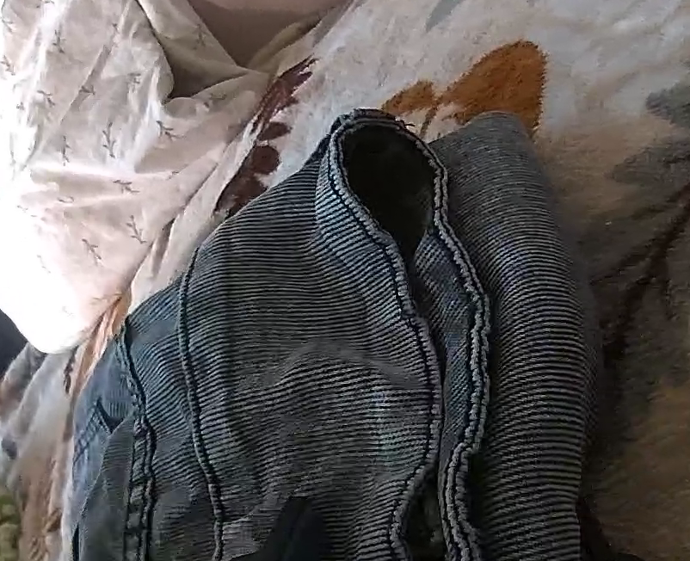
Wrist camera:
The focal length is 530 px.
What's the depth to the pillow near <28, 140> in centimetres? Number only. 38.6
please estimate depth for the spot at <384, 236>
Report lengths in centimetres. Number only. 12.4
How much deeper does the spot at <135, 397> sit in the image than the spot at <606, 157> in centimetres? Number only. 2.3
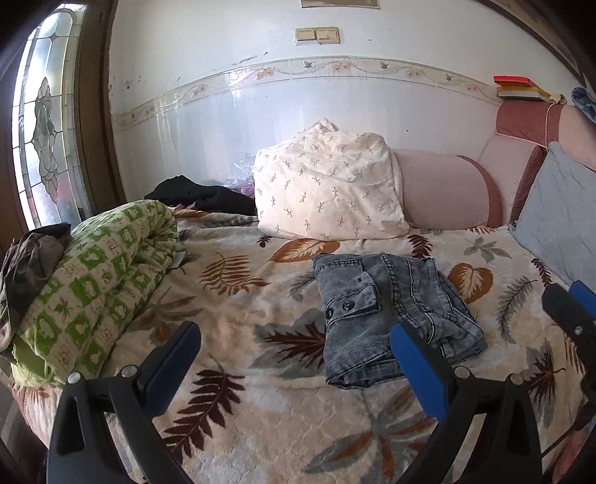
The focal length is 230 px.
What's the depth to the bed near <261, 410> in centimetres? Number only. 20.1
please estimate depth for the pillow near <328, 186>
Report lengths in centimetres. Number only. 50.7
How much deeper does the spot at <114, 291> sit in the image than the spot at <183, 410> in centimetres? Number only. 10.5
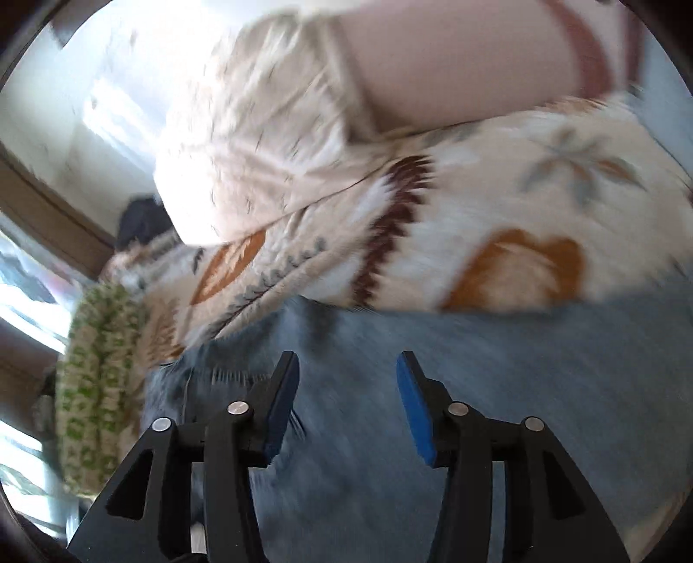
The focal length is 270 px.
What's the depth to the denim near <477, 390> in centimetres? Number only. 13.8
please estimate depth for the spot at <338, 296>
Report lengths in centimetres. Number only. 24.1
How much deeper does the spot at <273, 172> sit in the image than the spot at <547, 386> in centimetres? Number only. 18.2
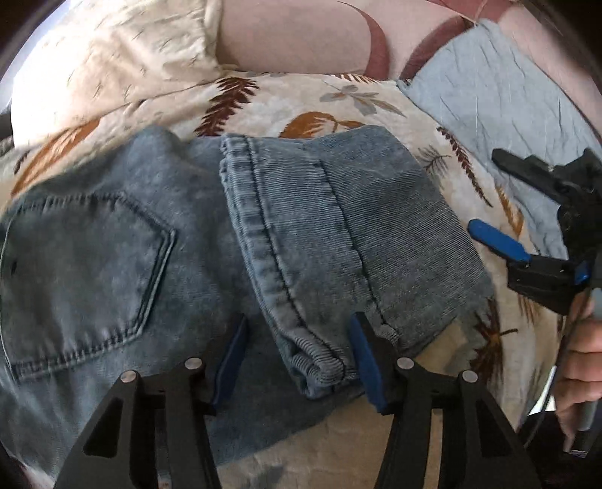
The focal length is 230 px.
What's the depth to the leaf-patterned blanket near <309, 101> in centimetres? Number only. 26.0
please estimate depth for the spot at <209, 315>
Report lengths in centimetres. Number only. 10.3
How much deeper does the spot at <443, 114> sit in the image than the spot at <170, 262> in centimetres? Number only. 24.2
